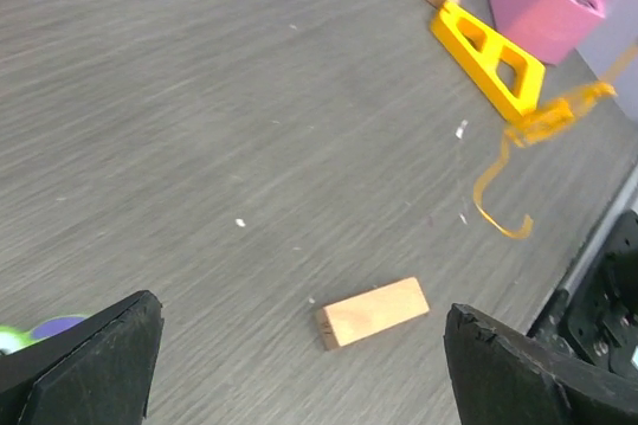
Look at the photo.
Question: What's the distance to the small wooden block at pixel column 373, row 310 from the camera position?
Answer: 30.9 centimeters

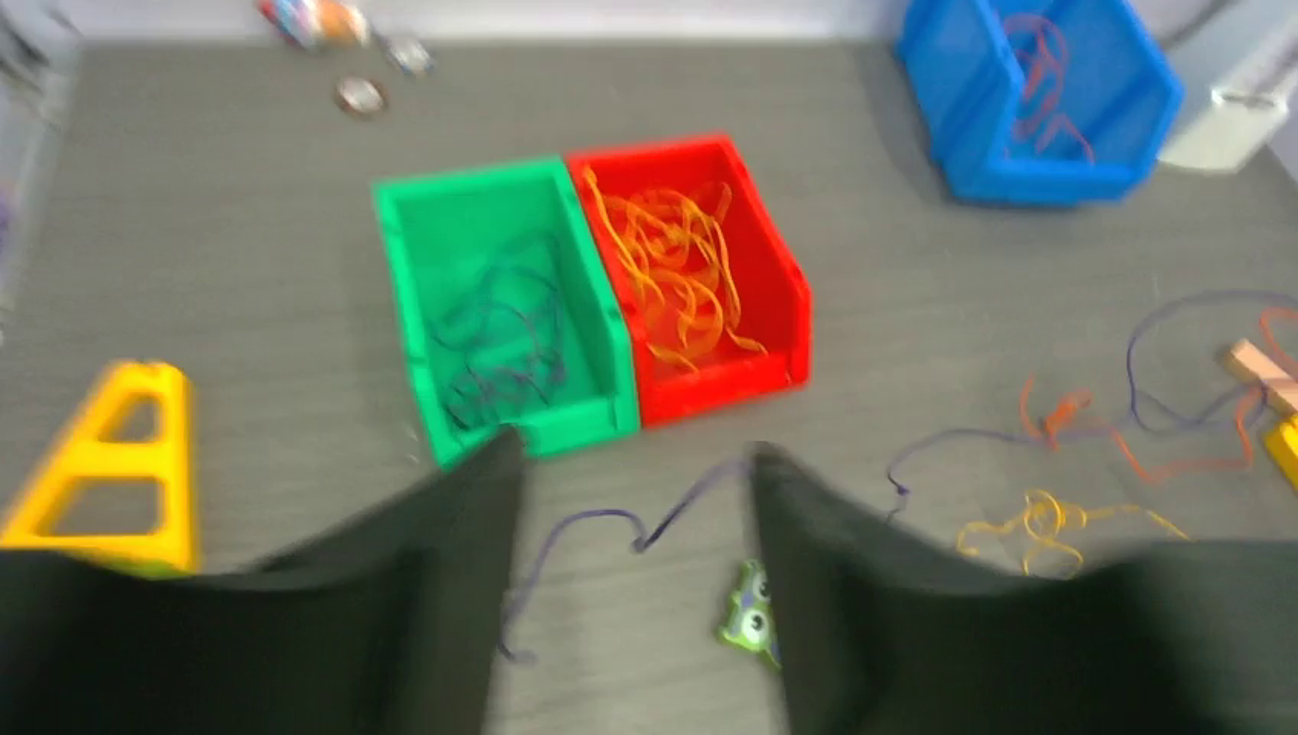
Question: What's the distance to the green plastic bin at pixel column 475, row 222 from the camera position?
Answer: 44.5 centimeters

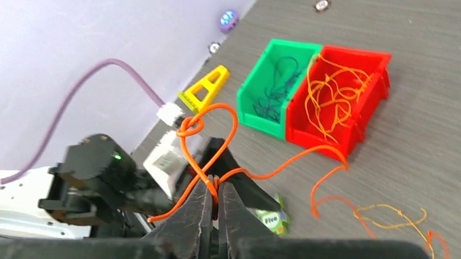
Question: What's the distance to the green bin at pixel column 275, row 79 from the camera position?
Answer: 67.8 centimeters

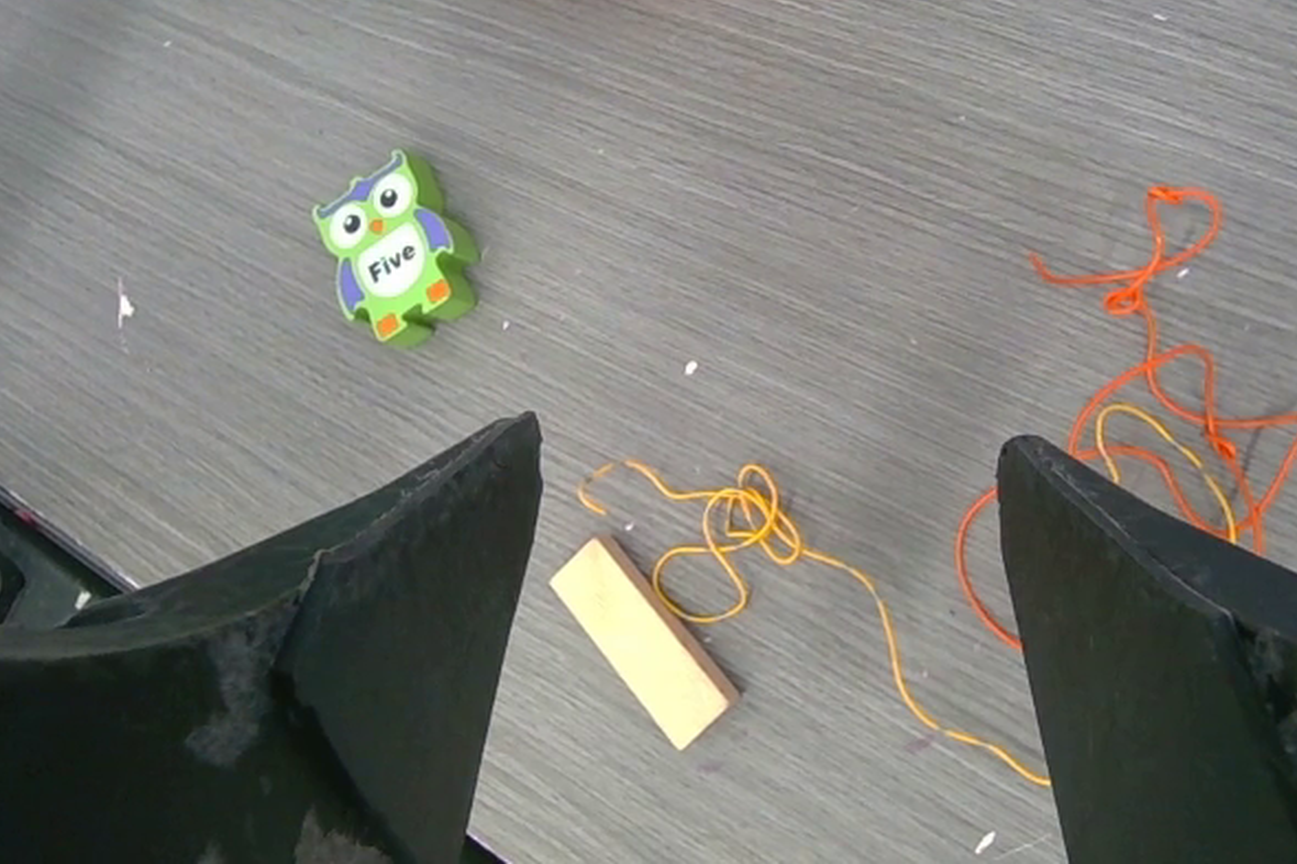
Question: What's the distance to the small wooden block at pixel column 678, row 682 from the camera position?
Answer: 32.1 centimeters

